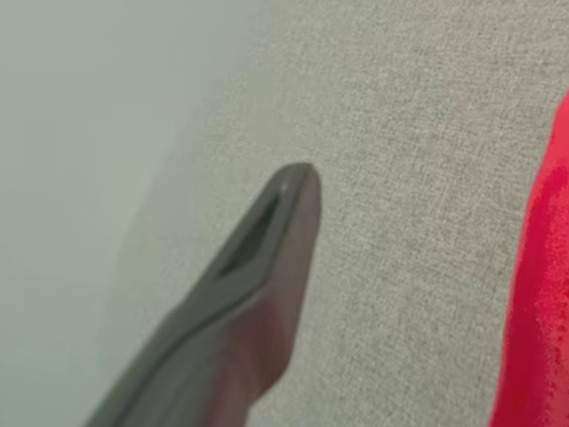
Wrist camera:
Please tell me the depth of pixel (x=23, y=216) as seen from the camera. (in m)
0.801 meters
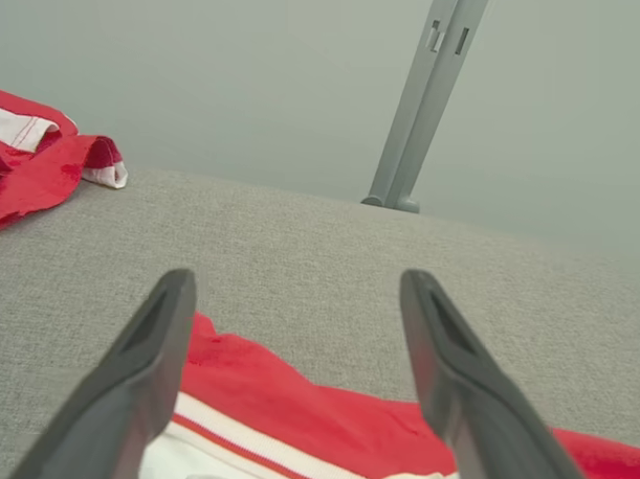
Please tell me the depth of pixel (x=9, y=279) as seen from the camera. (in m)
0.262 meters
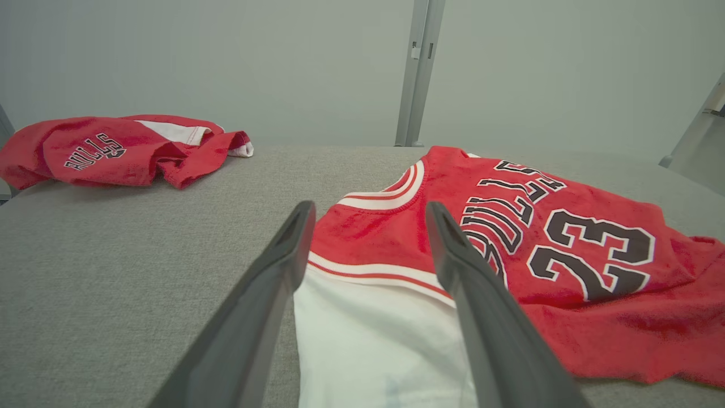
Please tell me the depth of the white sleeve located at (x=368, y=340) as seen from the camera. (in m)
0.170 meters
